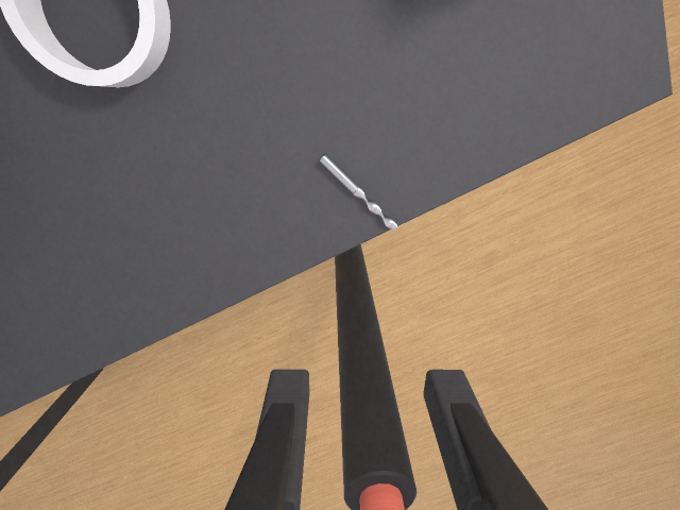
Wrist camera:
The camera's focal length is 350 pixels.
<question>Which one is closer up, pixel 208,311 or pixel 579,270? Tell me briefly.</question>
<answer>Pixel 208,311 is closer.</answer>
<question>How much farther into the scene does pixel 573,503 lie than pixel 488,378 (m)? Tell me briefly.</question>
<answer>My estimate is 0.39 meters.</answer>
<question>depth from camera for pixel 525,120
In m, please. Tell me briefly.</question>
<answer>About 0.28 meters from the camera.</answer>
<question>what's the real distance pixel 488,378 to pixel 208,311
In m, please. Tell me briefly.</question>
<answer>1.57 meters</answer>
<question>Quick sanity check: pixel 214,461 more than 3 meters out from the camera?</question>
<answer>no</answer>
<question>Pixel 573,503 to pixel 579,270, how far (m)? Tell me briefly.</question>
<answer>That's roughly 1.52 meters.</answer>
<question>Where along the depth axis is pixel 172,454, counting from the camera (m)? Tell me briefly.</question>
<answer>It's roughly 1.73 meters from the lens.</answer>
